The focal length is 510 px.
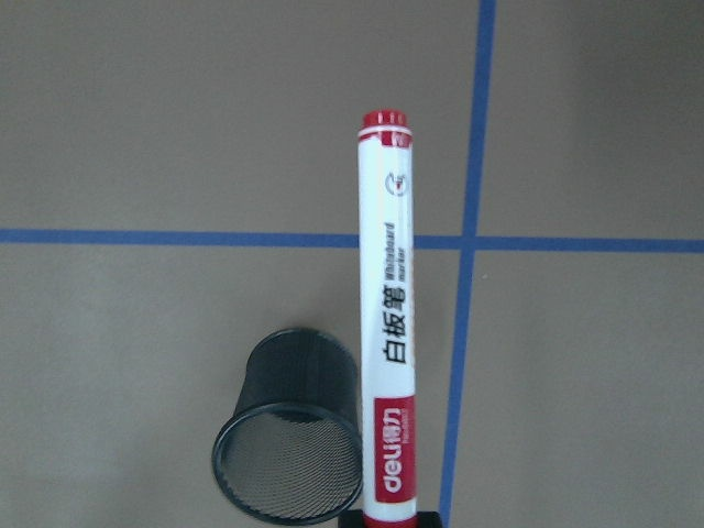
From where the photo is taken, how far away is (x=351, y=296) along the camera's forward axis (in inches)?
14.35

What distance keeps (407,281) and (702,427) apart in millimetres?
412

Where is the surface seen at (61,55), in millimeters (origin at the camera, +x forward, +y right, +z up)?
(308, -176, 128)

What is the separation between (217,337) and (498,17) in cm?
28.3

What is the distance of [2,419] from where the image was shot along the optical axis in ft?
1.26

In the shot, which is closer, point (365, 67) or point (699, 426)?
point (365, 67)

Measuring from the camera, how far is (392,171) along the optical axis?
13.2 cm

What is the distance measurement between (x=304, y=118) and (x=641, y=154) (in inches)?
8.85

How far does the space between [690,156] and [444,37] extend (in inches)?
7.27

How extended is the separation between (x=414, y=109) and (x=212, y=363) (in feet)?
0.75

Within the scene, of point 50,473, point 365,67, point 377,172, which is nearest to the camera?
point 377,172

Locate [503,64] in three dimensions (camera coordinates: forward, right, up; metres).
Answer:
(0.318, 0.094, 0.126)

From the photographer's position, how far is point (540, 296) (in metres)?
0.37

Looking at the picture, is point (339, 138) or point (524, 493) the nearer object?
point (339, 138)

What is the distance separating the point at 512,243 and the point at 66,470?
1.260 ft

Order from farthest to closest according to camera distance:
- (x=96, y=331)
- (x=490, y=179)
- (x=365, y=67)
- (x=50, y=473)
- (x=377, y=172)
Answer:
(x=50, y=473)
(x=96, y=331)
(x=490, y=179)
(x=365, y=67)
(x=377, y=172)

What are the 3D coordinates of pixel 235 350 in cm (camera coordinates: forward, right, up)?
(37.5, -8.5, -6.2)

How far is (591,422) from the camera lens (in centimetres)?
40.9

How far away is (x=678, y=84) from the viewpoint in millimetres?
325

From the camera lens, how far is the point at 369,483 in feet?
0.44

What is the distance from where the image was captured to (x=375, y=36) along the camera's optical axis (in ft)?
1.01

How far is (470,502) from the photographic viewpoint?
16.92 inches

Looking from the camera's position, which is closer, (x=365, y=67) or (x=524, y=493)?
(x=365, y=67)
